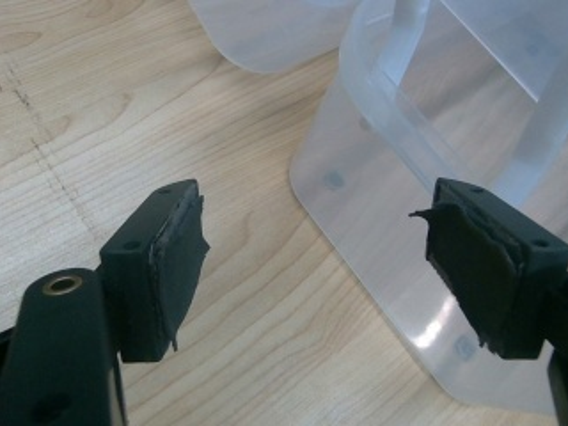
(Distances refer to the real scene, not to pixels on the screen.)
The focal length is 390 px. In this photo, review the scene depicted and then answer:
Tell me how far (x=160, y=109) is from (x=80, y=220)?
7.8 centimetres

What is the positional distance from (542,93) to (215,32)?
0.660 ft

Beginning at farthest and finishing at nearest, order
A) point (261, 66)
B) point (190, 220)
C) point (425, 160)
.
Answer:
point (261, 66), point (425, 160), point (190, 220)

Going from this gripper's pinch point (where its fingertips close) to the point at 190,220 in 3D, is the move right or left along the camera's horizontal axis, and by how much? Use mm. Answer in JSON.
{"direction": "left", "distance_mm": 29}

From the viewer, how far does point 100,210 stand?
19.3 centimetres

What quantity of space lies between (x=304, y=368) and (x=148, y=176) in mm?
127

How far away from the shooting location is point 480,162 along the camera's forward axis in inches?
10.60

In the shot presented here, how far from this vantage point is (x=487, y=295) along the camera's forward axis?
0.265ft

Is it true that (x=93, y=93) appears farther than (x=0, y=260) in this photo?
Yes

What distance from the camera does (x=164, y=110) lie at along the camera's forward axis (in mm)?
223

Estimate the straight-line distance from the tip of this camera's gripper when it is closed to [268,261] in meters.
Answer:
0.102

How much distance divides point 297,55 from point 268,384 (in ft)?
0.666

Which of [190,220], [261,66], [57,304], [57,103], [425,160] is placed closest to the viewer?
[57,304]

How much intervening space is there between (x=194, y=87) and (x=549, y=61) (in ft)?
0.609

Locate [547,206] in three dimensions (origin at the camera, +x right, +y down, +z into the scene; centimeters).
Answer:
(18.8, -0.4, 27.0)

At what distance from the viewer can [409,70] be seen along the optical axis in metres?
0.286

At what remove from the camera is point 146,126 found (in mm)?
217

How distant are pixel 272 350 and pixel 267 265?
1.68 inches

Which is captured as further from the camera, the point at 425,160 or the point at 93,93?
the point at 93,93

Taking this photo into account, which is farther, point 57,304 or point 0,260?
point 0,260

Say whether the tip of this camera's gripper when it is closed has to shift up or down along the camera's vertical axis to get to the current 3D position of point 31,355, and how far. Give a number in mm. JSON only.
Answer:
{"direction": "down", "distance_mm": 25}

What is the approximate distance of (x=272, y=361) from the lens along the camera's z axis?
7.32 inches

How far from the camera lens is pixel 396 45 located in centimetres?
12.8

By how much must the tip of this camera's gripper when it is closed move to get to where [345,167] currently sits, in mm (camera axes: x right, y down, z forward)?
(27, -20, 99)

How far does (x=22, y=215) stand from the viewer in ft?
0.603

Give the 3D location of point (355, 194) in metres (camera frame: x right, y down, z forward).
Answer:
(0.042, -0.011, 0.225)

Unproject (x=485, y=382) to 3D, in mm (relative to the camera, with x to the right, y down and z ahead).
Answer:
(111, 93, 209)
